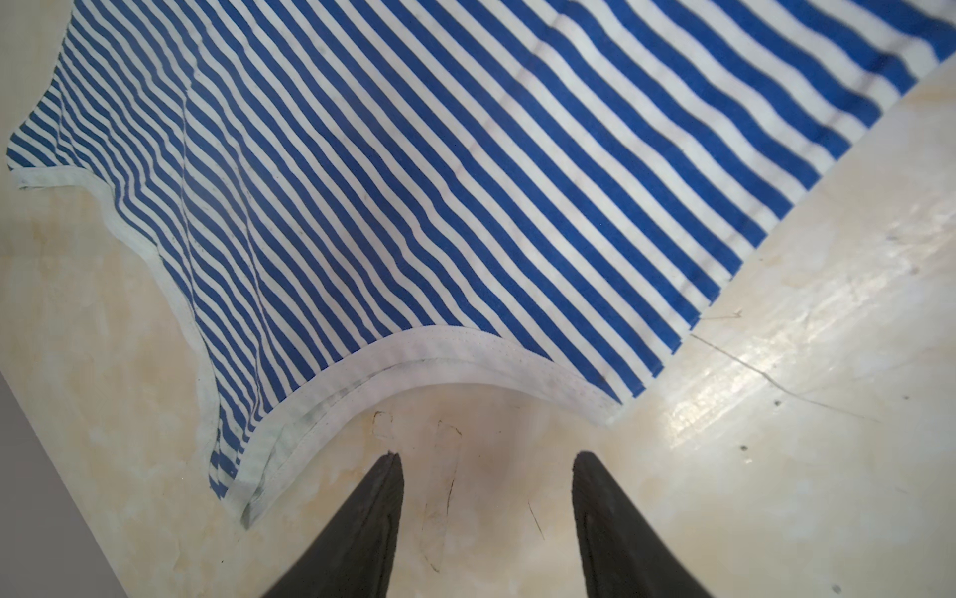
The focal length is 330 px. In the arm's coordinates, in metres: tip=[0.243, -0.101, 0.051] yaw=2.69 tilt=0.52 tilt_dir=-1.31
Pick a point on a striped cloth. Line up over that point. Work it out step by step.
Striped cloth: pixel (413, 192)
Where the gripper would land: (517, 413)
Error right in the picture ≈ -0.043 m
Error up in the picture ≈ 0.085 m
Picture right, in the arm's axes = (cos(yaw), sin(yaw)) = (cos(2.69), sin(2.69)) = (-0.900, 0.436)
Picture up, in the arm's axes = (-sin(yaw), cos(yaw)) = (-0.436, -0.900)
Move = error right · picture right + error up · picture up = -0.043 · (-0.900, 0.436) + 0.085 · (-0.436, -0.900) = (0.002, -0.095) m
Goal = tip + move = (0.243, -0.101) + (0.002, -0.095) = (0.245, -0.196) m
Length of the move = √(0.002² + (-0.095)²) = 0.095 m
Lined up before moving (within 0.02 m)? 0.095 ≥ 0.02, so no
